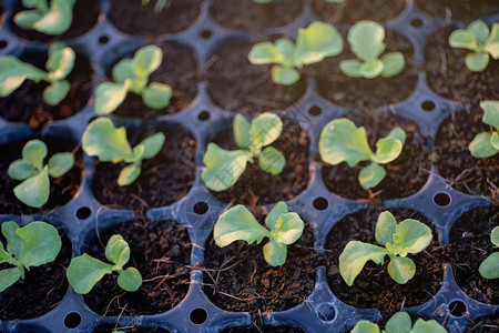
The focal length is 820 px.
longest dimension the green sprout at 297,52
4.2 cm.
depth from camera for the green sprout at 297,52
36.8 cm.
